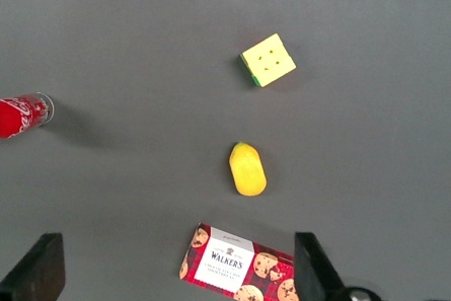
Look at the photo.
- After flipping this image so left swaps with right, is the bottle at pixel (4,118) on the right or left?
- right
- Which has less clearance from the photo's top edge, the bottle at pixel (4,118) or the whole yellow fruit at pixel (247,170)?
- the bottle
- Suppose something hits the whole yellow fruit at pixel (247,170) on the side opposite the bottle at pixel (4,118). Does the whole yellow fruit at pixel (247,170) move left or right in the image?
- left
- If the image is covered over from the bottom upward, is the bottle at pixel (4,118) hidden before the whole yellow fruit at pixel (247,170)?
- no
